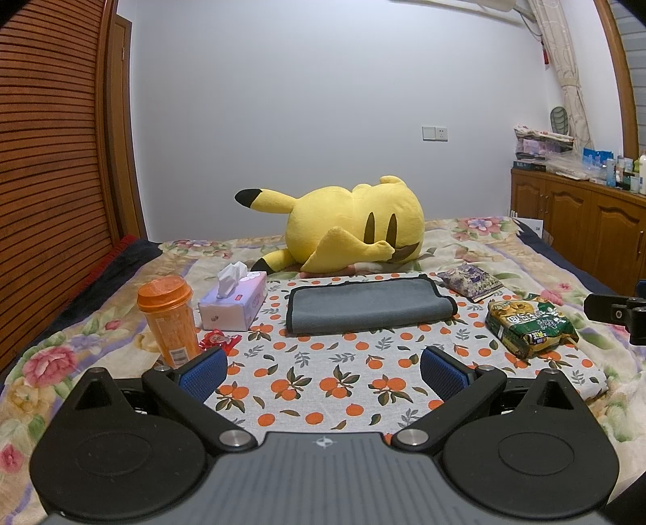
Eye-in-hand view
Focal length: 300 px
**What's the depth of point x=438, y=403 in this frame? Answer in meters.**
0.33 m

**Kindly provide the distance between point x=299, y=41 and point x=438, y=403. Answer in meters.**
2.00 m

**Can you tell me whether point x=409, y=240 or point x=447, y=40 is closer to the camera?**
point x=409, y=240

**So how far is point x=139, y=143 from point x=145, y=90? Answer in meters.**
0.39 m

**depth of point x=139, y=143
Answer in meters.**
1.63 m

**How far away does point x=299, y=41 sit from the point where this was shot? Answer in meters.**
1.44 m

